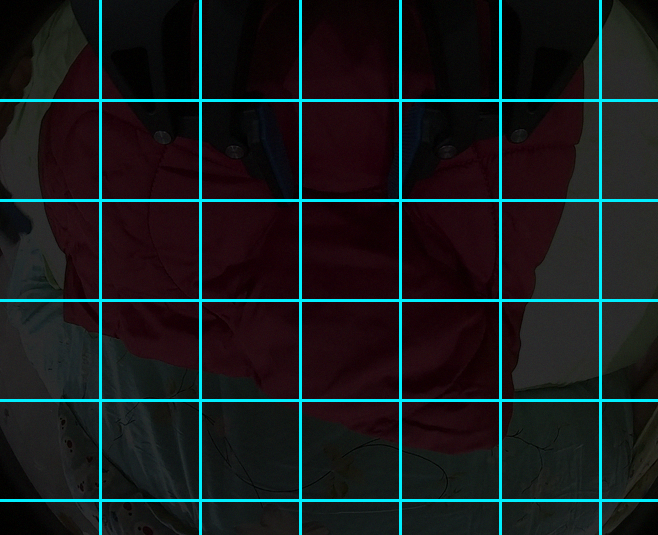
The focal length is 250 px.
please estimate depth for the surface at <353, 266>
10.7 cm

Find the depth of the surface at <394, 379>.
9.8 cm

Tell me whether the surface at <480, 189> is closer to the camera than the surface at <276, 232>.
yes

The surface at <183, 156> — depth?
9.1 cm

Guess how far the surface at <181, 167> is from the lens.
9.3 cm

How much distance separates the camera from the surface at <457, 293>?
10.7 cm

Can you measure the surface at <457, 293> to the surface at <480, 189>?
4.7 cm

